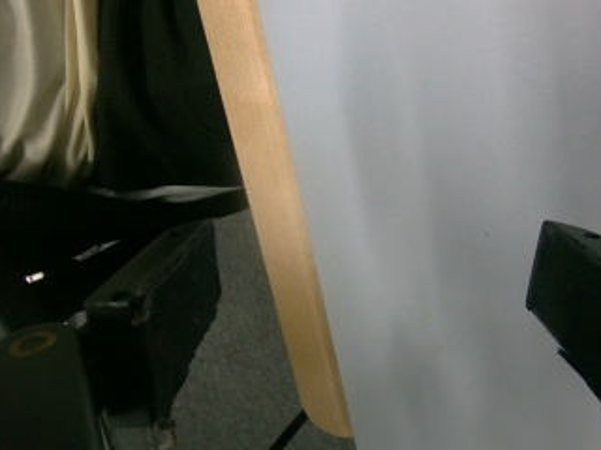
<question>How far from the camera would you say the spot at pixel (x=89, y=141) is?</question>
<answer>Its depth is about 0.278 m.</answer>
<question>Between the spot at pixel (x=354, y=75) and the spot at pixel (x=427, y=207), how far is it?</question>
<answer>The distance is about 0.064 m.</answer>
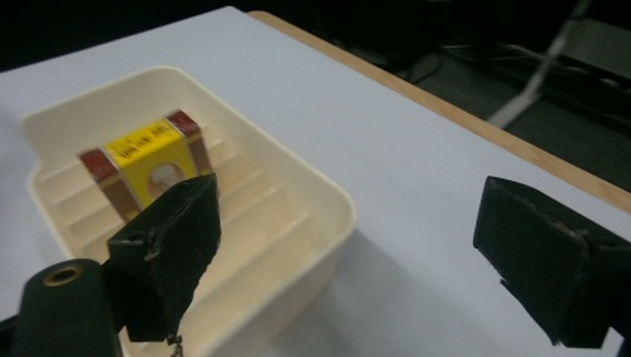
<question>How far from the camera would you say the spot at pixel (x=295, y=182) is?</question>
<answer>Its depth is about 0.223 m.</answer>
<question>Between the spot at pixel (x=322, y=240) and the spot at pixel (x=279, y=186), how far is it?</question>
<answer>The distance is about 0.050 m.</answer>
